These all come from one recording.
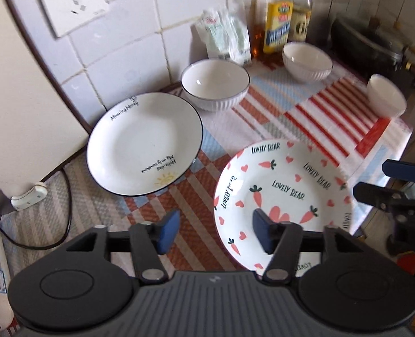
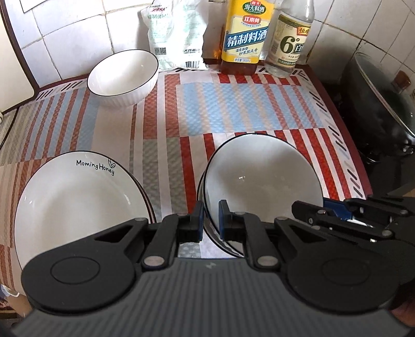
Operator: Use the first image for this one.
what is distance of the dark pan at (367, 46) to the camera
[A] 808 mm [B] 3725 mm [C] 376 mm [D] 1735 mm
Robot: C
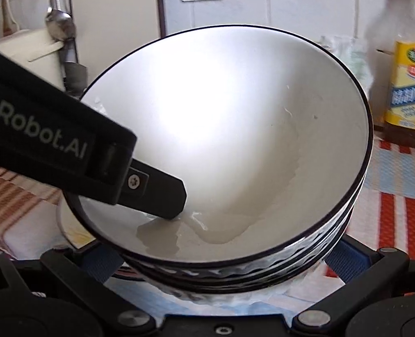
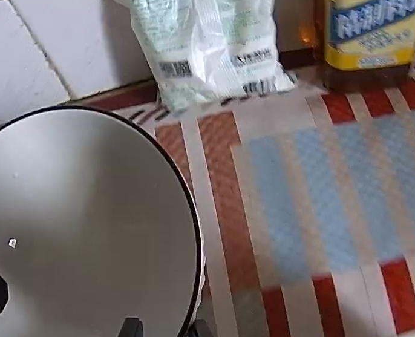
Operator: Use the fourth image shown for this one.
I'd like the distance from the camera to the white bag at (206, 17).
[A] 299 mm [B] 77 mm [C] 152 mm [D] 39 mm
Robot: A
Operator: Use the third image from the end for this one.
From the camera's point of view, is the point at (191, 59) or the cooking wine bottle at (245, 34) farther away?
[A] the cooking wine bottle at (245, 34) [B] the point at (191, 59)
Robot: B
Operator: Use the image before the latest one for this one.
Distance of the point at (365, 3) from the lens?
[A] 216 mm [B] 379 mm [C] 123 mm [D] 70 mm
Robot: B
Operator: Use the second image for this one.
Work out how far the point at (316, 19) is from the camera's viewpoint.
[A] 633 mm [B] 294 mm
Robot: B
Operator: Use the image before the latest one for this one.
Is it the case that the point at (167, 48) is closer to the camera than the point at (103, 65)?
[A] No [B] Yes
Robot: B
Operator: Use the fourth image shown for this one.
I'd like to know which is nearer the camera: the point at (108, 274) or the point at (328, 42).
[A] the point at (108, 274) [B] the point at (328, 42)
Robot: A
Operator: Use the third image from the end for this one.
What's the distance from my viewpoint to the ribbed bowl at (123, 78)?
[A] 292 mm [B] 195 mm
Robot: A
